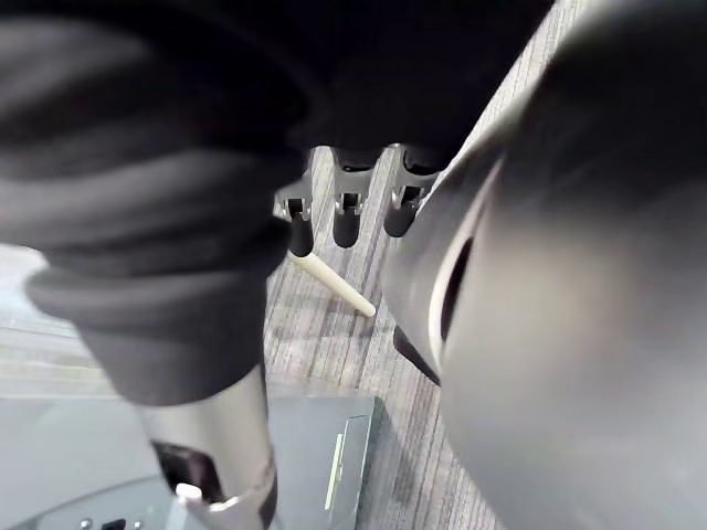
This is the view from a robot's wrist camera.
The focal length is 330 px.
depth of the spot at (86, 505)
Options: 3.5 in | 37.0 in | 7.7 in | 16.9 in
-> 7.7 in
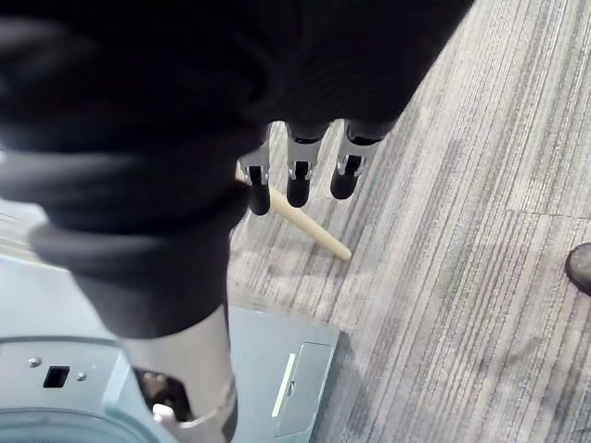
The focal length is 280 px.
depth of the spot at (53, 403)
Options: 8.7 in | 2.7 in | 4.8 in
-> 8.7 in
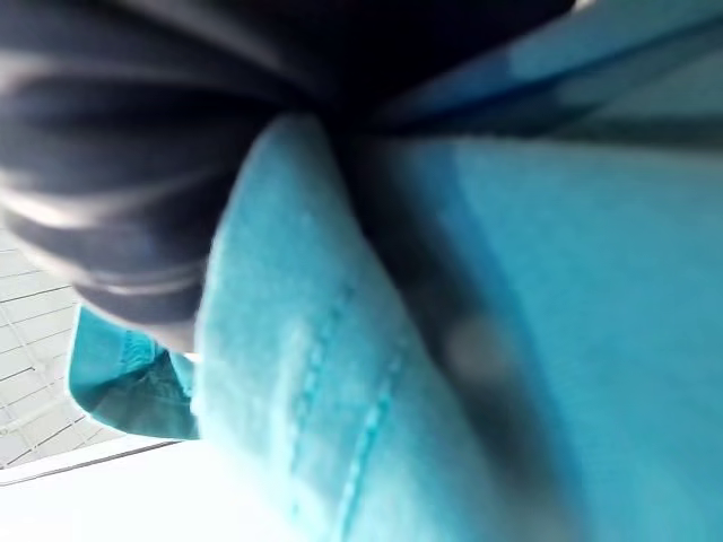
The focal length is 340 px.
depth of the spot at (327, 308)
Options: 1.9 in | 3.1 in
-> 1.9 in
